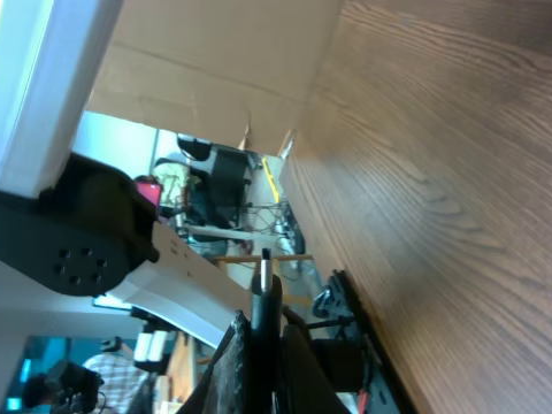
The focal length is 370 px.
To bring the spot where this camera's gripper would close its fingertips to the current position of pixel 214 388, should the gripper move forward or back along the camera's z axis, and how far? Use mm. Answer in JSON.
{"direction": "back", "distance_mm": 33}

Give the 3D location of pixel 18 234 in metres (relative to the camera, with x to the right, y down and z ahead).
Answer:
(-0.168, 0.018, 0.242)

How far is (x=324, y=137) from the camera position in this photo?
0.722 metres

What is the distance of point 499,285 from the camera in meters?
0.340

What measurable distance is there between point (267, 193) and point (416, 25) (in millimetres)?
2700

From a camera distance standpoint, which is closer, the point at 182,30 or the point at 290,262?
the point at 182,30

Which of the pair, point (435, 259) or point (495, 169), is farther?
point (435, 259)

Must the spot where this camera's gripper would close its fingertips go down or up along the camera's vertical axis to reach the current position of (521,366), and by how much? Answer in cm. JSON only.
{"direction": "down", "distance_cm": 9.9}

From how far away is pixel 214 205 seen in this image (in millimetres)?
2928

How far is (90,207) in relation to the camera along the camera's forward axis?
0.262 meters

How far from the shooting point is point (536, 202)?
0.320m

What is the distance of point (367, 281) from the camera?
0.527m

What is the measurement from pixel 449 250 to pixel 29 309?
4.477 m

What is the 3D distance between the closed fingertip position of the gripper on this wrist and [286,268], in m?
2.420

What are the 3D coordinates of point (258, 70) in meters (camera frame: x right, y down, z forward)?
(-0.037, -0.284, 0.775)

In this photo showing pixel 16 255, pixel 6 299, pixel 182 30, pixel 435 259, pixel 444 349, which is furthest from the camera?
pixel 6 299

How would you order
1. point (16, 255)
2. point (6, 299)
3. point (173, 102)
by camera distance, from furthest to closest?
point (6, 299)
point (173, 102)
point (16, 255)

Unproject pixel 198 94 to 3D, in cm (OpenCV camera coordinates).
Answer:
(-16.2, -23.4, 77.6)

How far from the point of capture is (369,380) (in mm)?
457

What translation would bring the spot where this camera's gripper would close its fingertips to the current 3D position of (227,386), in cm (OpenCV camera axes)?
(-0.8, -0.3, -3.1)

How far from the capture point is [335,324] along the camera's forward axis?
0.527 meters

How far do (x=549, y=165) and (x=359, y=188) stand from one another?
0.941 feet

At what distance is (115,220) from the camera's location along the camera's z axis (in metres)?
0.269

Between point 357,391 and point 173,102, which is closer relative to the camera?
point 357,391

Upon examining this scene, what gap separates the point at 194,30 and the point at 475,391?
2.357 feet

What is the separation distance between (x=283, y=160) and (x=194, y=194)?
2.158 m

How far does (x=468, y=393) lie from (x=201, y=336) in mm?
259
